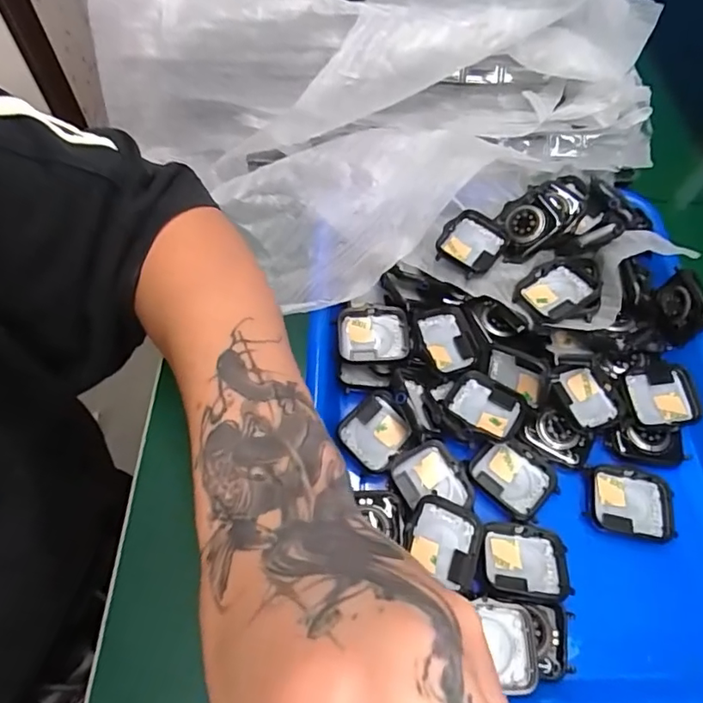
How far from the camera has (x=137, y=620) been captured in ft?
0.88

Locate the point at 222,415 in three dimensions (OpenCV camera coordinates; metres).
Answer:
(-0.048, 0.024, 0.201)

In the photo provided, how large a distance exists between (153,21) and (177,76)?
0.114 feet

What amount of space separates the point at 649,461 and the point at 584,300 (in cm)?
10.0

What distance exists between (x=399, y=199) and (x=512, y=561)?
0.22 metres

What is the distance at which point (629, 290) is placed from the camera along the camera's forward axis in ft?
1.06

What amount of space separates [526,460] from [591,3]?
285mm

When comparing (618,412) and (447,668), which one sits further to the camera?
(618,412)

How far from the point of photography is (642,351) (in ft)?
1.07

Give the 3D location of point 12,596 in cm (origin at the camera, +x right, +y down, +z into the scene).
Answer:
(-19.0, 13.7, 31.3)

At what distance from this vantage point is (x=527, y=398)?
31.6 centimetres

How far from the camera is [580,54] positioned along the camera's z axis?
334mm

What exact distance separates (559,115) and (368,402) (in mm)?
237

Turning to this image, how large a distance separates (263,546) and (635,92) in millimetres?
378

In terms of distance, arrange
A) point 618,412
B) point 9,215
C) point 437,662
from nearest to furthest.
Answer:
point 437,662, point 9,215, point 618,412

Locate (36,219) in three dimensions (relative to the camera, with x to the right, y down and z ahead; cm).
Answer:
(-14.7, -6.2, 25.5)

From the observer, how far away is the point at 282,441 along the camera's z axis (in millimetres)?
196

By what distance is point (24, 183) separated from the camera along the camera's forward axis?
249 mm

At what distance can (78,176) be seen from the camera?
10.24 inches

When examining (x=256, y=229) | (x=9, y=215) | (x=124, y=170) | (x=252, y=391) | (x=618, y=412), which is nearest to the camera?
(x=252, y=391)

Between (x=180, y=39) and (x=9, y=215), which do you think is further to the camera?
(x=180, y=39)

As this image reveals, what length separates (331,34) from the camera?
0.34 metres

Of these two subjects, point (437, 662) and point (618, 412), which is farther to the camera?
point (618, 412)
